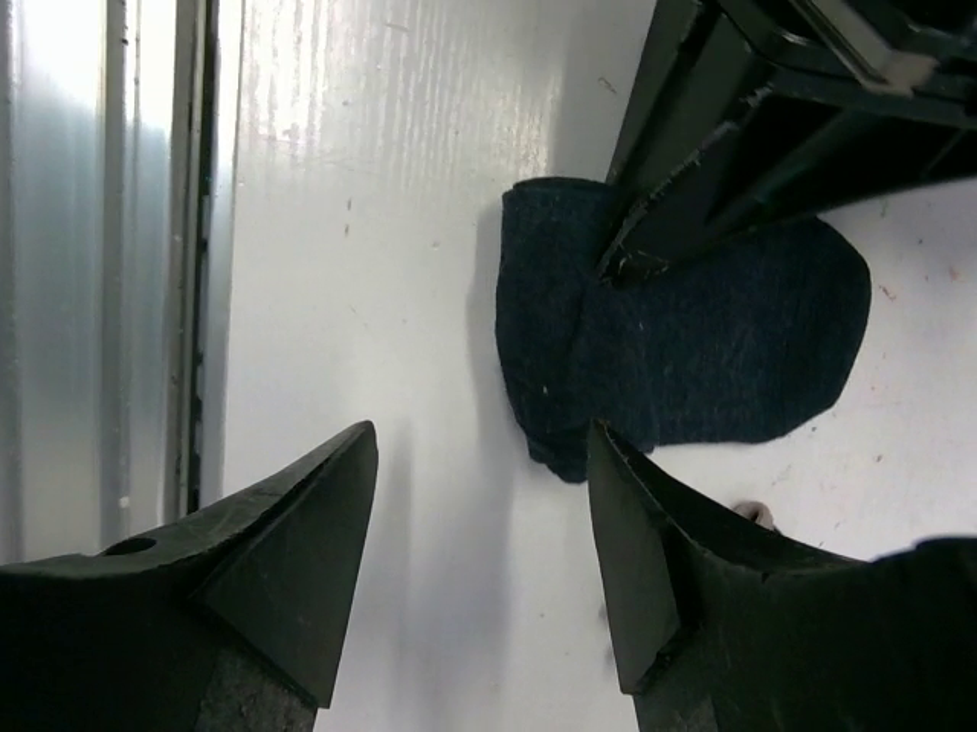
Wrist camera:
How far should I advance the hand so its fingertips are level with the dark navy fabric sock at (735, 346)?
2.0 in more.
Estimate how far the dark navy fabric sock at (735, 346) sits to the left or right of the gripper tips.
3.2 in to the right, approximately.
